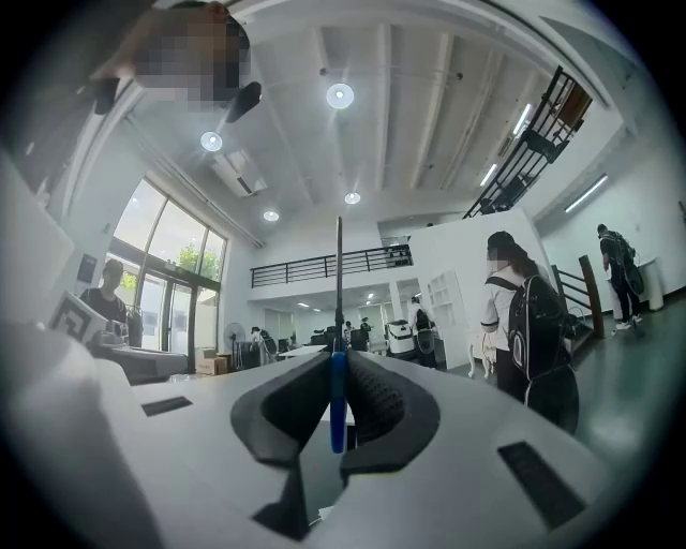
the spot at pixel (205,350) vs the spot at pixel (468,255) depth delta - 2.4 feet
the spot at pixel (234,294) vs the spot at pixel (297,128) depth delta - 4.4 feet
the spot at pixel (215,179) vs the spot at pixel (212,352) depth delta - 2.2 feet
distance from camera to the spot at pixel (283,295) - 17.7 feet
